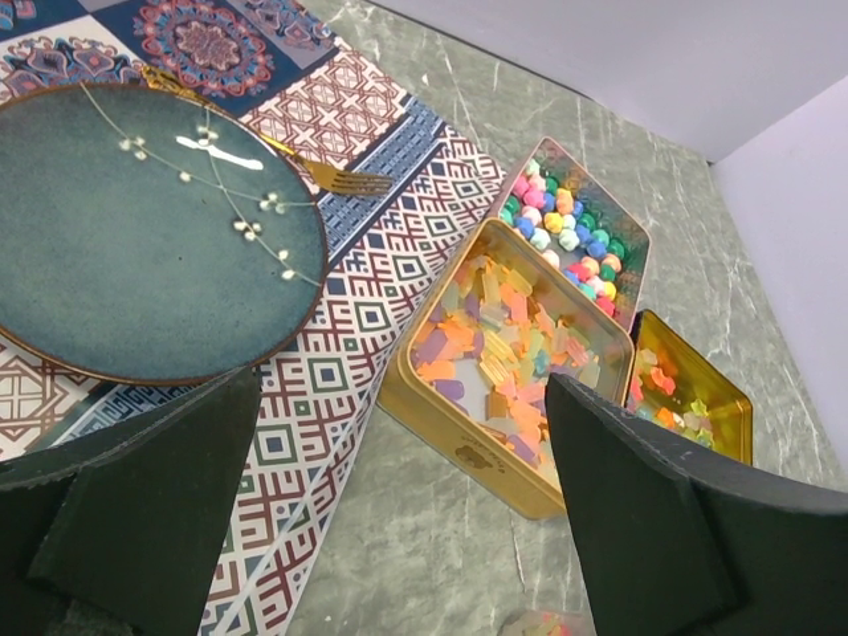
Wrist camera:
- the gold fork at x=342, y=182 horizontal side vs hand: left
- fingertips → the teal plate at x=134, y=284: 23.5 cm
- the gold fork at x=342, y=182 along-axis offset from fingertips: 28.5 cm
